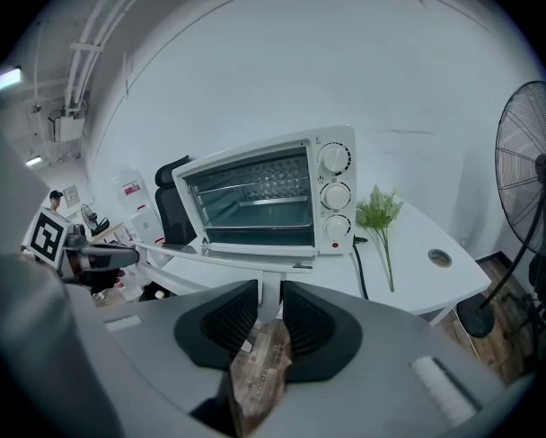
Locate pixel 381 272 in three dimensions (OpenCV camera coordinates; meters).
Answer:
(0.219, 0.111, 0.224)

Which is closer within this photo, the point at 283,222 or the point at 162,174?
the point at 283,222

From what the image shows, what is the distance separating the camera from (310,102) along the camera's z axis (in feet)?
1.61

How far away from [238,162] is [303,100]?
1.754 feet

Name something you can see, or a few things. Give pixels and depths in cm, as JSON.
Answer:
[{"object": "oven", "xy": [266, 195], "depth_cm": 52.1}, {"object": "green sprig", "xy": [381, 212], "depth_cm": 31.4}]

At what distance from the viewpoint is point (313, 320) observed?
6.6 cm

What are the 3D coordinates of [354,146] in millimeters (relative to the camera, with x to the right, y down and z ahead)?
(126, -111, 175)

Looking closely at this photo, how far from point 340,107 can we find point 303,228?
60.0 centimetres

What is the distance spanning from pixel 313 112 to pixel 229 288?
716 millimetres

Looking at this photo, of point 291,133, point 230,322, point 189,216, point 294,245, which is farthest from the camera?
point 189,216

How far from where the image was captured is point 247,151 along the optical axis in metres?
0.23

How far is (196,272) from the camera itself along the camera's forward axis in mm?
338

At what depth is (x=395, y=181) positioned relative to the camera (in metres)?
0.53

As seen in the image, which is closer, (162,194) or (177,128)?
(177,128)

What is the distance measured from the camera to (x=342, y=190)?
0.21m

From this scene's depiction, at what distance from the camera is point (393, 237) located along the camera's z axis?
0.29m

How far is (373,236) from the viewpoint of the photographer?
1.068ft

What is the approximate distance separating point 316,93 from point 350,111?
0.17 m
